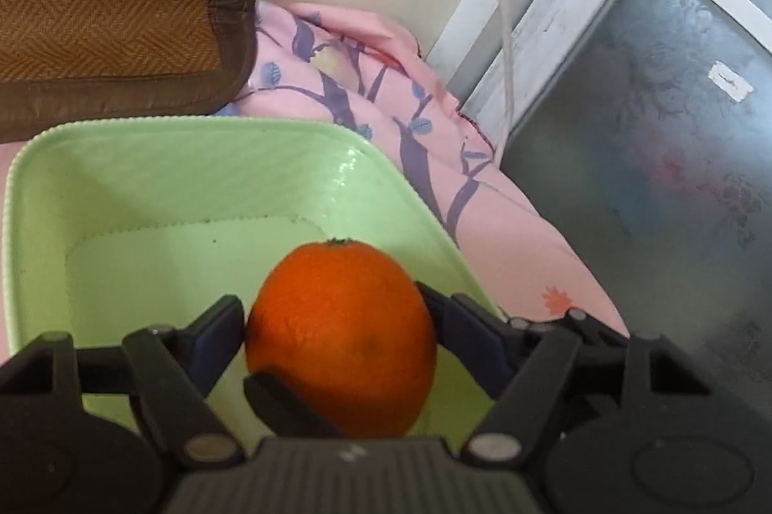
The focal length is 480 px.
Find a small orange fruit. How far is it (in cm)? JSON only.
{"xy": [339, 320], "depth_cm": 11.9}
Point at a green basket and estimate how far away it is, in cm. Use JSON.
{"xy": [131, 222], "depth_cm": 20.4}
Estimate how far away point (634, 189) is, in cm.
38.9
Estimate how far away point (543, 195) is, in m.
0.47
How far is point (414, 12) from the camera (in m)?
0.46
